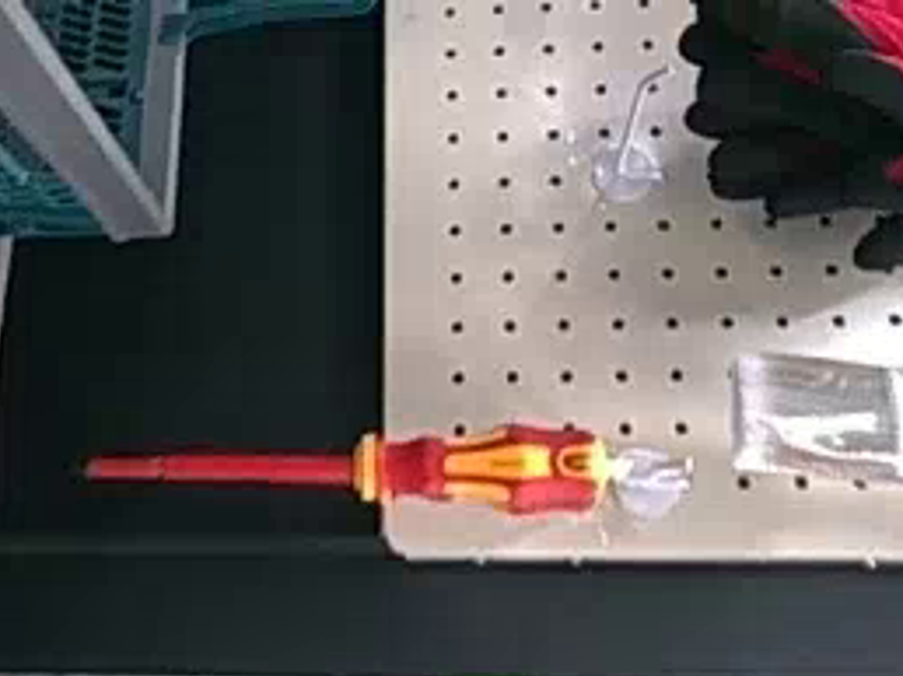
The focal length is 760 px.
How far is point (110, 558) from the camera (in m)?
0.446
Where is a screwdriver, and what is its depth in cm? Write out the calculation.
Position in the image: (523, 467)
Edge pixels: (85, 469), (610, 469)
Size in pixels = 610 - 85 = 525 px
Physical size ≈ 21.3 cm
Distance from the camera = focal length · physical size / size in pixels = 760 · 21.3 / 525 = 30.8 cm
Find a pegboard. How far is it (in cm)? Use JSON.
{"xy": [579, 309], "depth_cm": 41.4}
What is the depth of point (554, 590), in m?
0.412
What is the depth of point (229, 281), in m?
0.491
